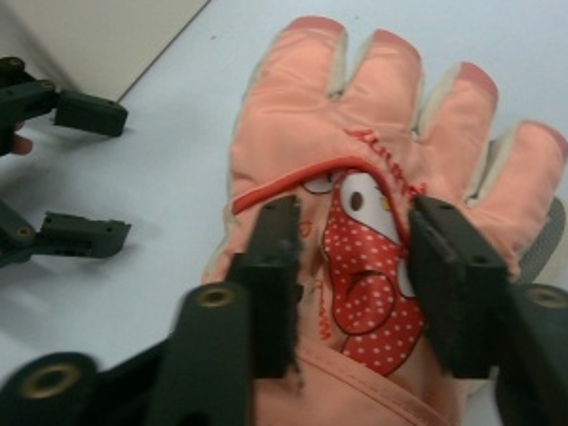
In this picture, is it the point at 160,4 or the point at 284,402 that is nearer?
the point at 284,402

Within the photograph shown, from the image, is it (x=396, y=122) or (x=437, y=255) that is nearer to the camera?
(x=437, y=255)

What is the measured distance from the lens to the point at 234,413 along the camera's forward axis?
1.94 inches

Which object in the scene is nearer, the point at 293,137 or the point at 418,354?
the point at 418,354

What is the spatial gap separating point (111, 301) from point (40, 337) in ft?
0.127

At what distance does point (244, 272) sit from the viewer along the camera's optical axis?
3.09 inches

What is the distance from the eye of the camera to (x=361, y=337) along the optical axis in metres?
0.093

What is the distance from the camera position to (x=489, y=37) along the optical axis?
261mm

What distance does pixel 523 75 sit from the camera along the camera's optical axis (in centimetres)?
23.8

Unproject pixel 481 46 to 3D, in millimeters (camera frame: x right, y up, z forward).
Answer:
(130, 110, 259)

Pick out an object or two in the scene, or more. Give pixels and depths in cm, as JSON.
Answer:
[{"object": "pink glove", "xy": [384, 170], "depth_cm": 11.8}]

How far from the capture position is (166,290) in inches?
8.74

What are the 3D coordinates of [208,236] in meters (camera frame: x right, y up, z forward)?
(-0.041, -0.013, 0.233)

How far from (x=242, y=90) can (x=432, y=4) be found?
15.4 centimetres

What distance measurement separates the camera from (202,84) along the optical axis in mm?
300

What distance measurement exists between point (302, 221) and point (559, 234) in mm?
141

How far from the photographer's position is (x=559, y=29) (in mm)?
251

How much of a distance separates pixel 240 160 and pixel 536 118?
0.595 feet
